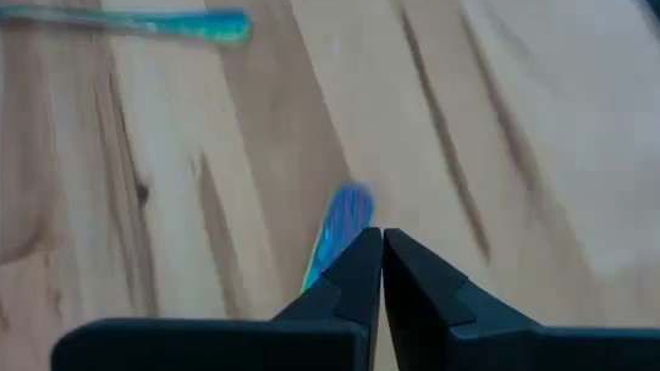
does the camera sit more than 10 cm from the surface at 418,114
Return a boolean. true
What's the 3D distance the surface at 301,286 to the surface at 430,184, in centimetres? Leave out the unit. 7.9
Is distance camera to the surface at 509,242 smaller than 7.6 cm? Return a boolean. false
